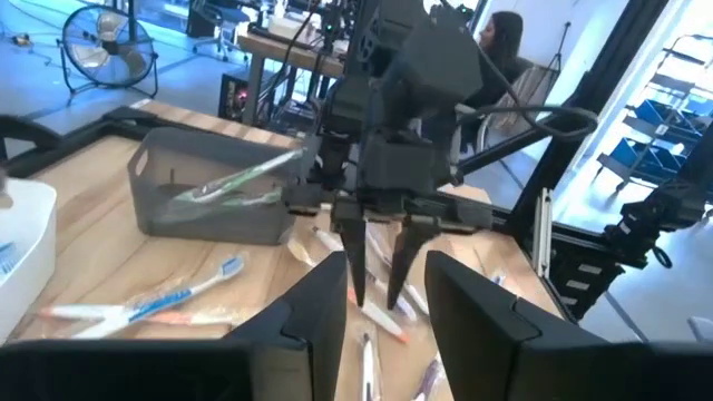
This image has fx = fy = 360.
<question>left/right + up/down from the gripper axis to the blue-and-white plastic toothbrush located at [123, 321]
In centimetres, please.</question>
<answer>20.7 cm to the left, 13.8 cm down</answer>
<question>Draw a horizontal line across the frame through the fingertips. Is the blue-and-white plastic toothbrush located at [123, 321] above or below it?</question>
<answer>below</answer>
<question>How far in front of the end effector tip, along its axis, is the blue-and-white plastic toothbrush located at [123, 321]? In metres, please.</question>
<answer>0.149 m</answer>
